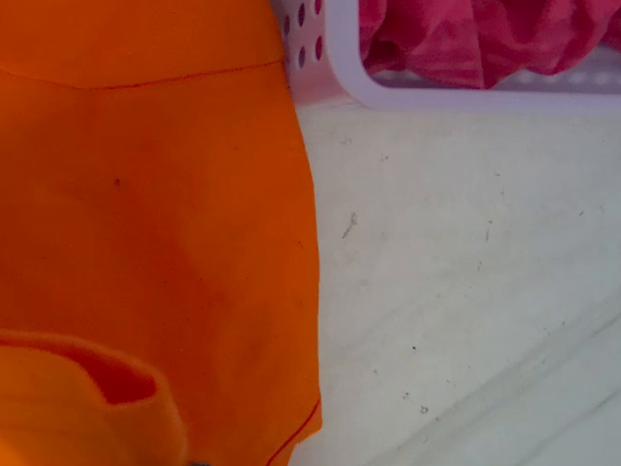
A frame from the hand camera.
Operator: how far away is the spot at column 618, row 163 from the camera in this shot
Measure in m.
Robot: About 0.332 metres.
Operator: how far away is the spot at column 36, row 40 from the camera in this shot
Measure in m.
Robot: About 0.191 metres.
Operator: how far away is the spot at column 157, row 10 from the camera in this shot
Measure in m.
Robot: About 0.197 metres.
Operator: how far away is the spot at column 221, row 463 from the camera in this shot
Measure in m.
Robot: About 0.238 metres.
Operator: how far away is the spot at column 301, row 288 from the camera in this shot
Measure in m.
Robot: About 0.230 metres.
Operator: how far away is the spot at column 464, row 349 from the camera in this shot
Measure in m.
Robot: About 0.297 metres.
